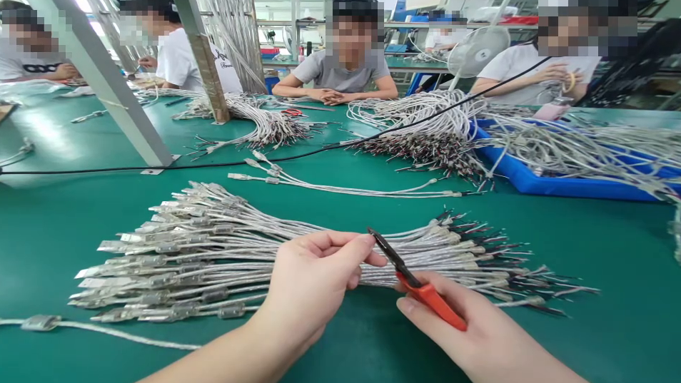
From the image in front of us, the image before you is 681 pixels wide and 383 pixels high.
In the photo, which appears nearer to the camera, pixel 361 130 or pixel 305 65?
pixel 361 130

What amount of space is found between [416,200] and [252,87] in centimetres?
204.2

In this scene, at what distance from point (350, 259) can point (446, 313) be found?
9.5cm

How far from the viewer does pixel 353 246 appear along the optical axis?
209 millimetres

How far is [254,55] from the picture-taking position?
1477 mm

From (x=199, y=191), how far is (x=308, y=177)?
0.248 meters

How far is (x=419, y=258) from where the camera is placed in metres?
0.322

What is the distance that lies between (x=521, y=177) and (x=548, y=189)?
0.053 m

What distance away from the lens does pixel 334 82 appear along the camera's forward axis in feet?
3.340

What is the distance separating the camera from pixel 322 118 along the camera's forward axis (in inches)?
31.15

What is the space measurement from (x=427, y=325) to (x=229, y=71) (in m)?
1.564

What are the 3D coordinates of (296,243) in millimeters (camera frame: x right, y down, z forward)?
(-43, 64, 213)

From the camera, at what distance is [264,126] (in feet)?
2.077

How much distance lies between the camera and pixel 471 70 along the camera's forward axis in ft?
6.328

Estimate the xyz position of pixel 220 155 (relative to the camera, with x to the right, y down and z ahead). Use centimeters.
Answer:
(-30.2, -11.9, 51.5)

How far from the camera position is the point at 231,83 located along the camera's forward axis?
3.823 feet

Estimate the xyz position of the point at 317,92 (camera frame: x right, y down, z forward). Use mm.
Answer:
(-101, -573, 909)

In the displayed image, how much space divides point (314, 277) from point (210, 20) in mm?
2206

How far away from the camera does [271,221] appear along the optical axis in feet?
1.156
